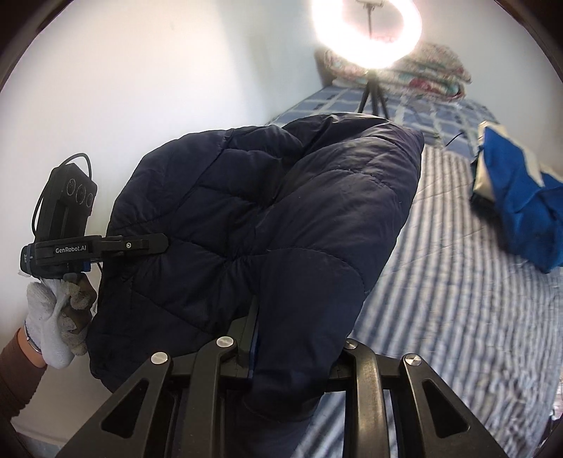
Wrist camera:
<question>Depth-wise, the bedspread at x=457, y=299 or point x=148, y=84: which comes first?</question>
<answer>The nearer one is the bedspread at x=457, y=299.</answer>
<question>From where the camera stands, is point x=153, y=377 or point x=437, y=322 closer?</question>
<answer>The closer one is point x=153, y=377.</answer>
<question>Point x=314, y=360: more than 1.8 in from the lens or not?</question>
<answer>yes</answer>
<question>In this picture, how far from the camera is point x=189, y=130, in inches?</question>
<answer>About 17.5 in from the camera.</answer>
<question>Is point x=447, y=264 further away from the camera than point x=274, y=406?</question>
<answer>yes</answer>
